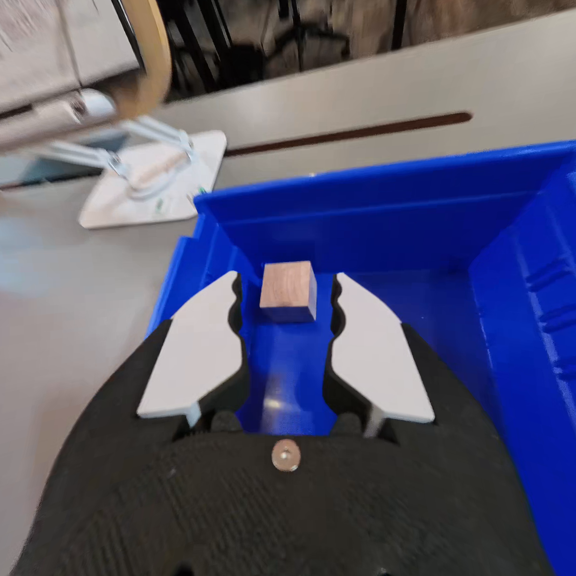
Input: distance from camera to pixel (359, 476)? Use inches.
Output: around 1.9 inches
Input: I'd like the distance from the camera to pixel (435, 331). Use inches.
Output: around 7.3 inches
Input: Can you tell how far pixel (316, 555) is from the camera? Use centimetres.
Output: around 3.9 centimetres
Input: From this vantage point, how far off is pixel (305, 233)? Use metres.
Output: around 0.185 metres
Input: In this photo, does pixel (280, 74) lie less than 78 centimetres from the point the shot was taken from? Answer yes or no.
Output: no
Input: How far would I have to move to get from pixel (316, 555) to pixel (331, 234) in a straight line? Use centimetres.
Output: around 16.9 centimetres
